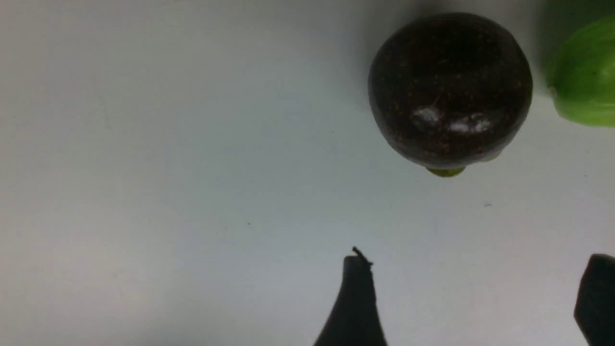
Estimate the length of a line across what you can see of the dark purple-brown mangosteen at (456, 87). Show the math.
Physical span ≈ 6.3 cm
Edges: (374, 117), (528, 63)
Span in pixels = √((528 - 374)² + (117 - 63)²) = 163 px
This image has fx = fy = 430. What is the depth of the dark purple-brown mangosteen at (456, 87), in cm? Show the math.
Distance = focal length · physical span / span in pixels = 430 · 6.3 / 163 = 16.6 cm
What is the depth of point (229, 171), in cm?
21.7
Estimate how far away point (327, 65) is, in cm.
20.8
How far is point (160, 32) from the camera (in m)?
0.20
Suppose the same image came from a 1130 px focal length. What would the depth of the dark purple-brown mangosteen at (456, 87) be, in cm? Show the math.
Distance = focal length · physical span / span in pixels = 1130 · 6.3 / 163 = 43.7 cm
